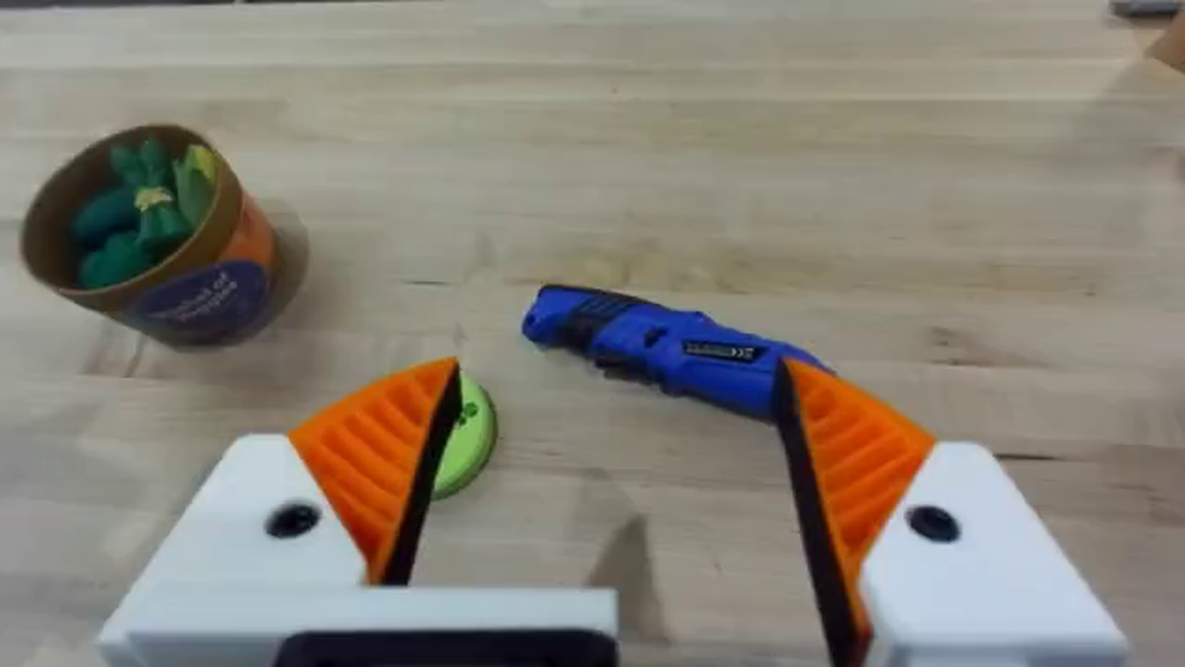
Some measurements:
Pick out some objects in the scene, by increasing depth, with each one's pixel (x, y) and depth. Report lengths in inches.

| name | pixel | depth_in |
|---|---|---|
| green plush vegetable | [162, 226] | 17.1 |
| green round lid | [469, 447] | 17.1 |
| green plush vegetable | [119, 260] | 17.1 |
| brown cardboard object | [49, 252] | 17.3 |
| brown cardboard tub | [219, 282] | 17.6 |
| green plush vegetable | [193, 173] | 17.7 |
| green plush vegetable | [106, 213] | 17.8 |

